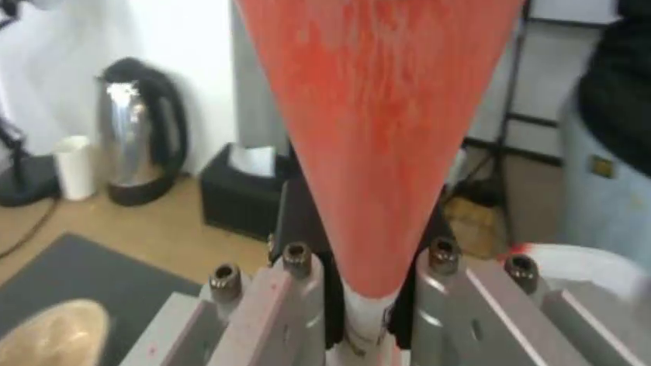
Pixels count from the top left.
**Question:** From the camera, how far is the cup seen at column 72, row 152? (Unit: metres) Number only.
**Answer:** 0.836

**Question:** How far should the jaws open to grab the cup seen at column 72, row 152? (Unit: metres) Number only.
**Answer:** 0.076

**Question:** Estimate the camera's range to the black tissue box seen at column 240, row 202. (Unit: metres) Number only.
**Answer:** 0.768

